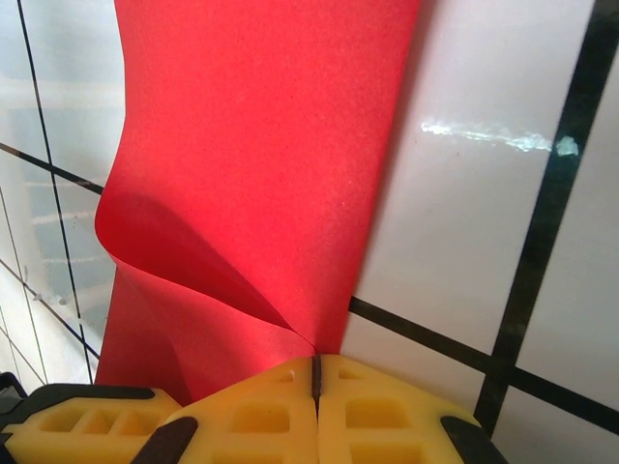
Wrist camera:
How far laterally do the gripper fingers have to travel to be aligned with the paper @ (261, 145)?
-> 0.5 inches left
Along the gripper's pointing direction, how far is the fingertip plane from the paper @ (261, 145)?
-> 0.7 inches
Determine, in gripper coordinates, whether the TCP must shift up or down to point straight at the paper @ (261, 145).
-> up
